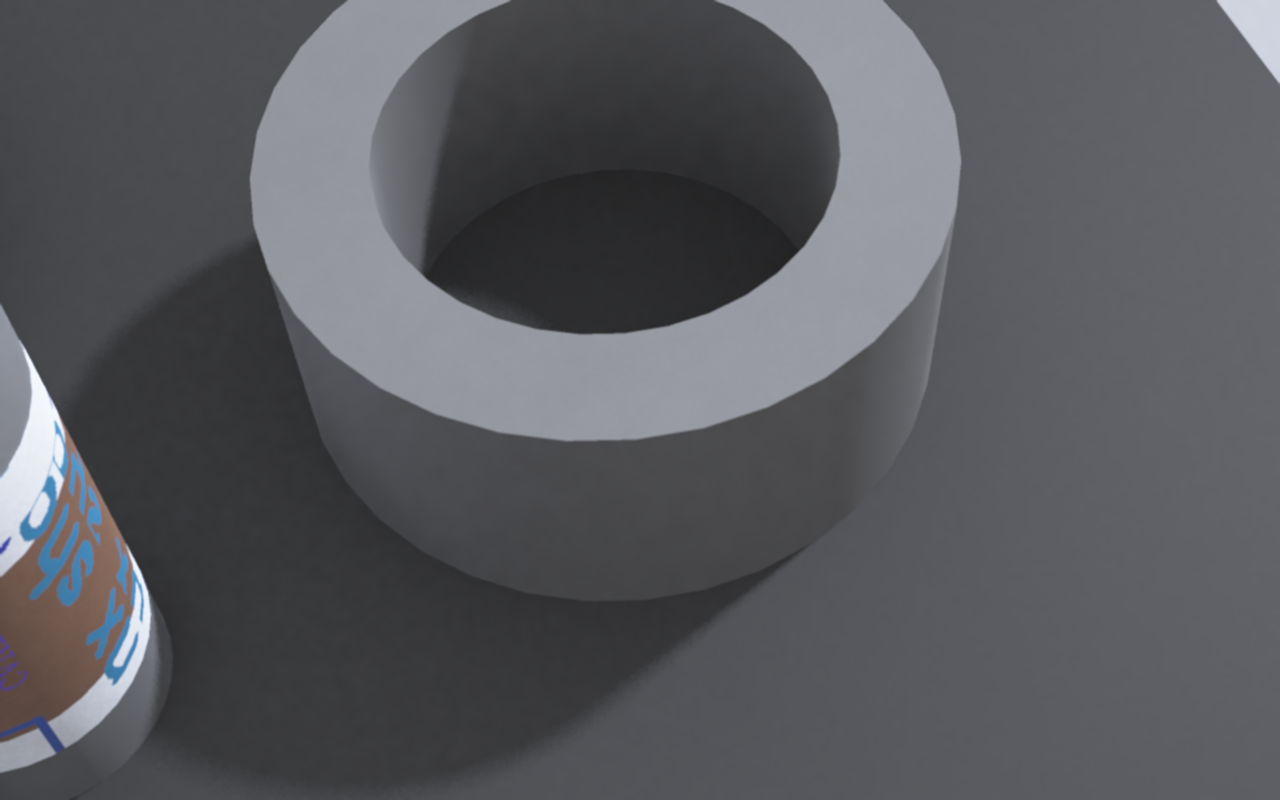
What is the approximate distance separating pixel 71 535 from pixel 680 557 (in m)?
0.10

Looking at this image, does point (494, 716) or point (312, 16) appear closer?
point (494, 716)

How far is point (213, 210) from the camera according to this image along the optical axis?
1.166 feet

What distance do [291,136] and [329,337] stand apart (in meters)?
0.04

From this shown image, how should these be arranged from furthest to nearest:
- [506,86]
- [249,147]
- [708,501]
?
[249,147] → [506,86] → [708,501]

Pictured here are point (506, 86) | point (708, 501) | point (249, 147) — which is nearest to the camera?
point (708, 501)

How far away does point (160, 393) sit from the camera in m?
0.33

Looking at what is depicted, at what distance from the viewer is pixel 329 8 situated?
0.39m

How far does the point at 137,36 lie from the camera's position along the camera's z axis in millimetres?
383

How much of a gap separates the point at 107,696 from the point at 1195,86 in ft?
0.77

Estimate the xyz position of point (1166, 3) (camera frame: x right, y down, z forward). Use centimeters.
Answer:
(10.8, -8.2, 37.9)

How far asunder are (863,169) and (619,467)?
64mm

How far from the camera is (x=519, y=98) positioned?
33.6 cm

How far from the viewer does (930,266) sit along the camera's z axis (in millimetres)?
281

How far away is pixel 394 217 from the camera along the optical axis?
31.9cm

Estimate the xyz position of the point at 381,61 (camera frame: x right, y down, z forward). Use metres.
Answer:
(-0.043, -0.057, 0.309)

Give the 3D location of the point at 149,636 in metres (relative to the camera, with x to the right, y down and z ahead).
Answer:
(-0.076, 0.037, 0.287)

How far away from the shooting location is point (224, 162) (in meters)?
0.36

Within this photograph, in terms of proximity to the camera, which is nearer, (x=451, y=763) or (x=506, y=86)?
(x=451, y=763)

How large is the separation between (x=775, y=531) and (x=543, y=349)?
52 mm

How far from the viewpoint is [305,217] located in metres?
0.29

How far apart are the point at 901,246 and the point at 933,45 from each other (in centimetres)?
10.5
